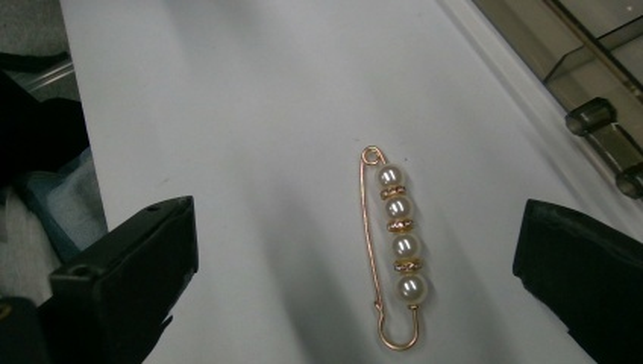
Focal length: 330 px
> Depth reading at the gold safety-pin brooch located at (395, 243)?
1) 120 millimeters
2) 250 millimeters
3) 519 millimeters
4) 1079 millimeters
1
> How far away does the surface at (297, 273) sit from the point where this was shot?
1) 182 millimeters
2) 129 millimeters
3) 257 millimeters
2
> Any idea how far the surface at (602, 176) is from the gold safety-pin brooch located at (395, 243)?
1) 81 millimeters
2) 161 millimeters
1
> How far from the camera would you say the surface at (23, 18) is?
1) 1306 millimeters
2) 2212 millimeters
1
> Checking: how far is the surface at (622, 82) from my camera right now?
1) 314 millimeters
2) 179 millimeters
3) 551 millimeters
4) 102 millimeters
4
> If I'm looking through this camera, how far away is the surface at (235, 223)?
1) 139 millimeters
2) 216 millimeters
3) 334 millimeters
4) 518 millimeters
1
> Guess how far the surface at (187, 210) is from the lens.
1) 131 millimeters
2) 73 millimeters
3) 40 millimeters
2
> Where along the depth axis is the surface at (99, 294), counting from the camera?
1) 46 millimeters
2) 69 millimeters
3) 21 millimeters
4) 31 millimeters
1
